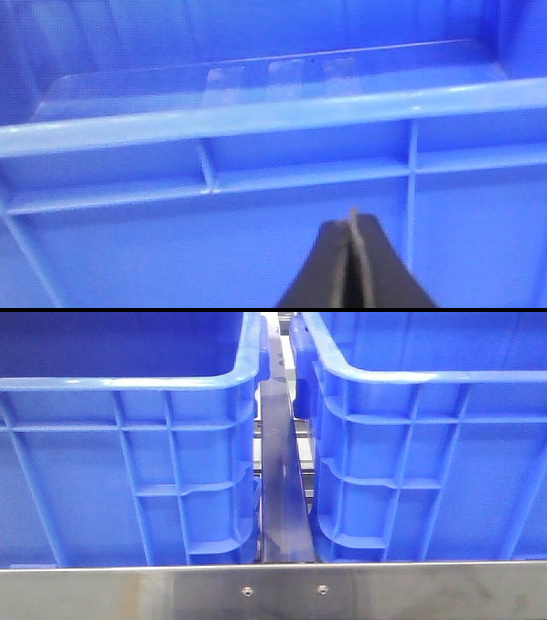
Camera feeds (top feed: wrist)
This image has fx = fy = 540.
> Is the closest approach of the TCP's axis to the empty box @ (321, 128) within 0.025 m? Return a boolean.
True
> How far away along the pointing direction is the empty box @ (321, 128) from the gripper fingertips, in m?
About 0.056 m
